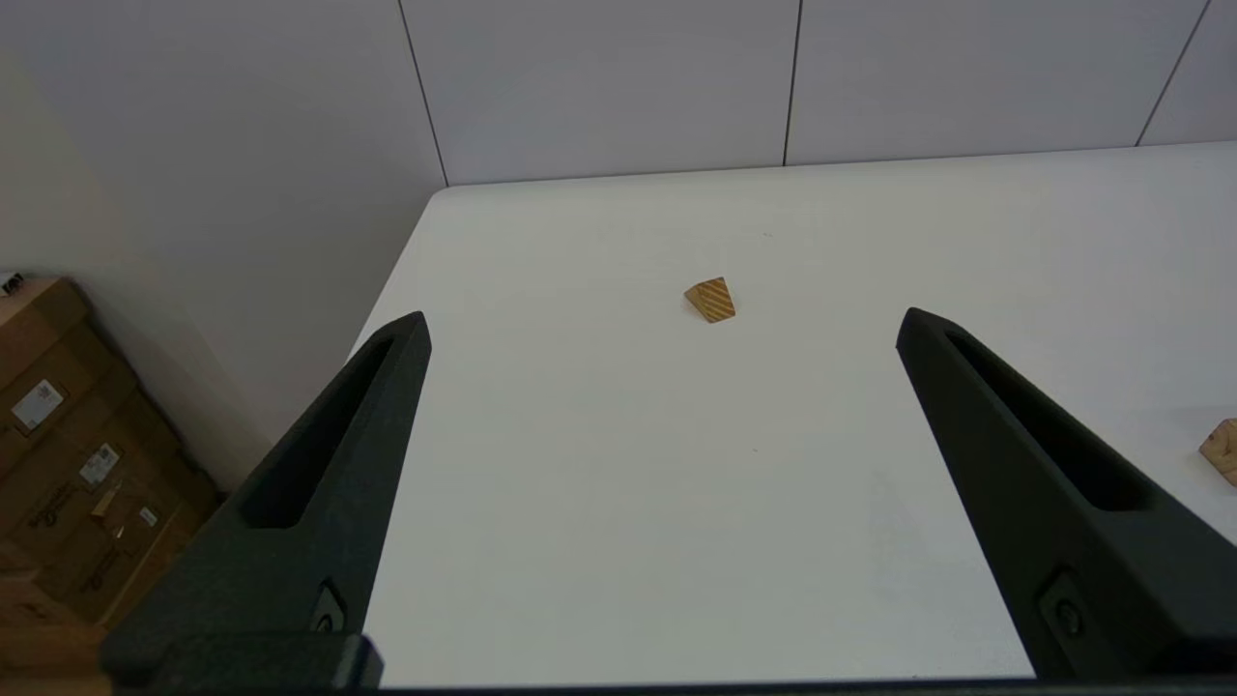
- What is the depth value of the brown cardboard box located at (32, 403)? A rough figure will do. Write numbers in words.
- eighty-seven centimetres
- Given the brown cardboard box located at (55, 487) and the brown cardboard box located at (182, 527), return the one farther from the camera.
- the brown cardboard box located at (182, 527)
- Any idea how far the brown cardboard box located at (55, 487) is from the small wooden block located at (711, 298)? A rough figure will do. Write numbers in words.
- one hundred two centimetres
